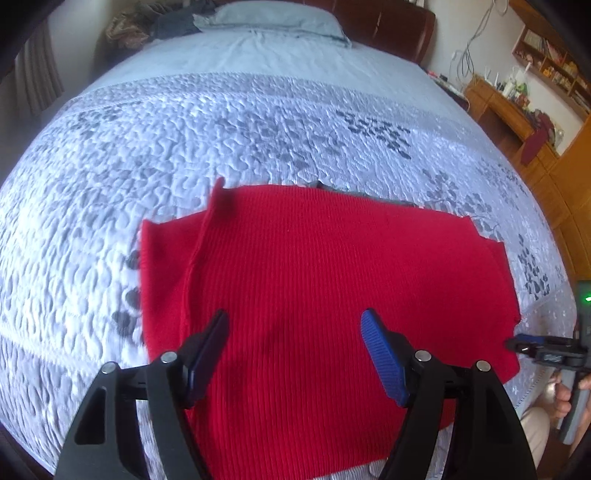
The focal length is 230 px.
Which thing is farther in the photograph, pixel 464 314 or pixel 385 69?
pixel 385 69

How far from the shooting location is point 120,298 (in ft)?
0.50

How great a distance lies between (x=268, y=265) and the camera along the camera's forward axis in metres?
0.20

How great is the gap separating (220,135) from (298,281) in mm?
255

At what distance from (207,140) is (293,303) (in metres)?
0.27

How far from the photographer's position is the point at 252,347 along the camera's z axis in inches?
6.03

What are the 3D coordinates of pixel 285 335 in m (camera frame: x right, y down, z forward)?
(-0.007, 0.064, 0.166)

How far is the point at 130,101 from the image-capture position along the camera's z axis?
311mm

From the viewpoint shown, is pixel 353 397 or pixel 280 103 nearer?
pixel 353 397

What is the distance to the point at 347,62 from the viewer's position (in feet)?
2.16

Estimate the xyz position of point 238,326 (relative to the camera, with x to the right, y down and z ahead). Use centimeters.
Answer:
(-4.1, 5.6, 15.8)

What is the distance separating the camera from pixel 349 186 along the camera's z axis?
11.57 inches

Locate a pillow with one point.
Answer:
[273,18]

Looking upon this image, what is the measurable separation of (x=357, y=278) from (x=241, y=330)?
0.383 feet

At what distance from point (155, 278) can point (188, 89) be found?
0.45 metres

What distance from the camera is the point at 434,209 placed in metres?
0.31

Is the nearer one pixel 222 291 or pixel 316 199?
pixel 222 291

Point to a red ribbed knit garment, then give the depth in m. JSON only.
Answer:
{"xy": [332, 281], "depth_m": 0.202}

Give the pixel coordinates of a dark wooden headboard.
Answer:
(388, 26)

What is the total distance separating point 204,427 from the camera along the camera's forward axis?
4.38 inches

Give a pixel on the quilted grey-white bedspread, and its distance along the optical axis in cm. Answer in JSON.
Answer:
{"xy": [221, 122], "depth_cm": 31.5}
